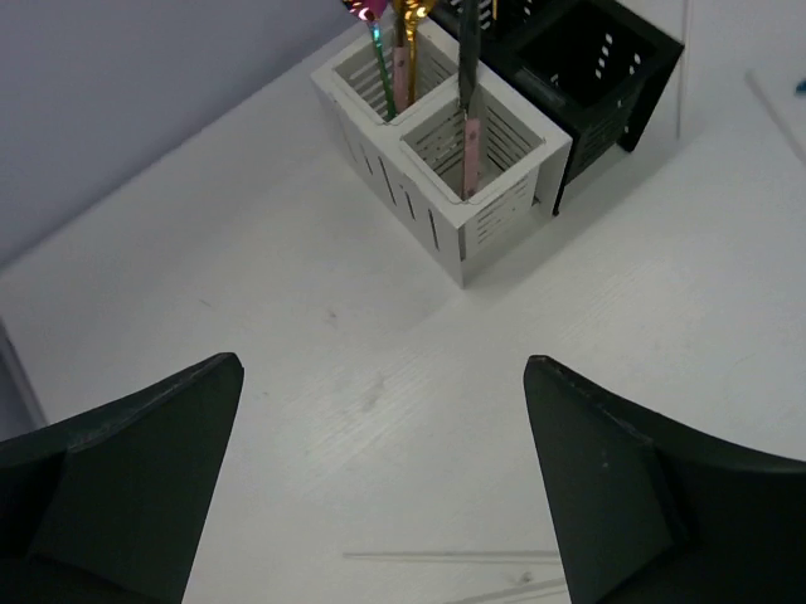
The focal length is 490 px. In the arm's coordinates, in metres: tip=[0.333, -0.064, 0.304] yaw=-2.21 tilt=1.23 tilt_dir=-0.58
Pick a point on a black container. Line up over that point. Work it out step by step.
Black container: pixel (595, 66)
Spot straight below the gripper: (445, 444)
Offset right in the picture ≈ 0.145 m
Offset up in the picture ≈ 0.311 m
Picture right, in the arm's axes = (cos(yaw), sin(yaw)) = (cos(-2.21), sin(-2.21)) = (-0.597, -0.803)
Picture up, in the arm's axes = (-sin(yaw), cos(yaw)) = (0.803, -0.597)
Move = offset right × picture right + offset up × picture up = 0.145 × (-0.597, -0.803) + 0.311 × (0.803, -0.597) = (0.163, -0.302) m
New position = tip + move = (0.333, -0.064) + (0.163, -0.302) = (0.496, -0.366) m
Length of the move = √(0.163² + (-0.302)²) = 0.343 m
Lined up before the move (within 0.02 m)? 0.343 ≥ 0.02, so no
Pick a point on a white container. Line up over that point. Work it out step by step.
White container: pixel (407, 157)
Spot straight below the gripper: (445, 444)
Offset right in the picture ≈ -0.013 m
Offset up in the picture ≈ 0.191 m
Picture right, in the arm's axes = (cos(yaw), sin(yaw)) = (cos(-2.21), sin(-2.21)) = (-0.597, -0.803)
Picture up, in the arm's axes = (-sin(yaw), cos(yaw)) = (0.803, -0.597)
Move = offset right × picture right + offset up × picture up = -0.013 × (-0.597, -0.803) + 0.191 × (0.803, -0.597) = (0.161, -0.104) m
New position = tip + move = (0.333, -0.064) + (0.161, -0.104) = (0.494, -0.168) m
Length of the move = √(0.161² + (-0.104)²) = 0.192 m
Lined up before the move (within 0.02 m)? 0.192 ≥ 0.02, so no
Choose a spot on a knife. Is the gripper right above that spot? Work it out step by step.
Knife: pixel (471, 101)
Spot straight below the gripper: (445, 444)
Offset right in the picture ≈ 0.035 m
Offset up in the picture ≈ 0.241 m
Picture right, in the arm's axes = (cos(yaw), sin(yaw)) = (cos(-2.21), sin(-2.21)) = (-0.597, -0.803)
Picture up, in the arm's axes = (-sin(yaw), cos(yaw)) = (0.803, -0.597)
Move = offset right × picture right + offset up × picture up = 0.035 × (-0.597, -0.803) + 0.241 × (0.803, -0.597) = (0.173, -0.172) m
New position = tip + move = (0.333, -0.064) + (0.173, -0.172) = (0.506, -0.236) m
Length of the move = √(0.173² + (-0.172)²) = 0.244 m
Lined up (within 0.02 m)? 0.244 ≥ 0.02, so no
